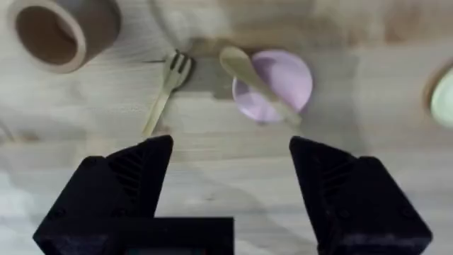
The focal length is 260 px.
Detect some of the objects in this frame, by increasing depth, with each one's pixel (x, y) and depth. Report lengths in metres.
- brown cup: [59, 36]; 0.233 m
- wooden spoon: [235, 61]; 0.235 m
- pink bowl: [290, 78]; 0.256 m
- wooden fork: [177, 69]; 0.258 m

